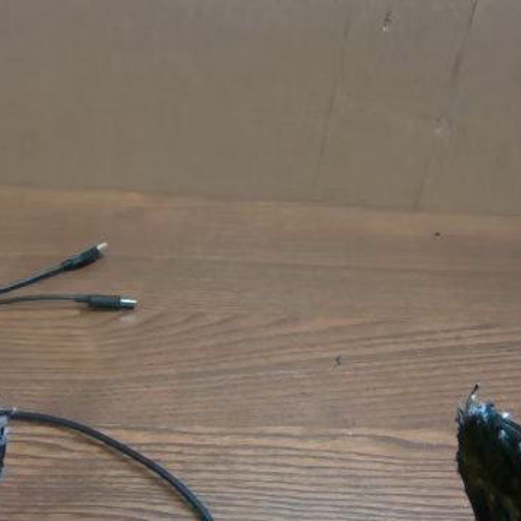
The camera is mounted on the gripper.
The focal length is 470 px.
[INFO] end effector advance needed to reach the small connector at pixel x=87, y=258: 0.337 metres.
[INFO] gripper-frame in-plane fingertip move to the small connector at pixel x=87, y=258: Left: 0.146 metres, down: 0.124 metres.
